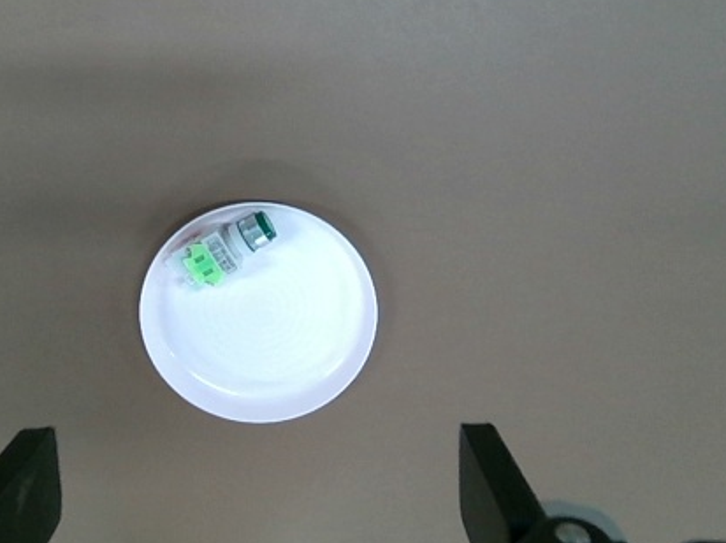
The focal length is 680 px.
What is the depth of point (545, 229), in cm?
53.5
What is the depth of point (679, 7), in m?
0.497
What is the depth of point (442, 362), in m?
0.560
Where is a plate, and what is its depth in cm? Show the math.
Position in the image: (268, 355)
Edge pixels: (177, 232), (340, 395)
Size in pixels = √((340 − 177)² + (395 − 232)²) = 231 px
Actual size ≈ 18.5 cm
Distance from the camera = focal length × actual size / size in pixels = 680 × 18.5 / 231 = 54.5 cm
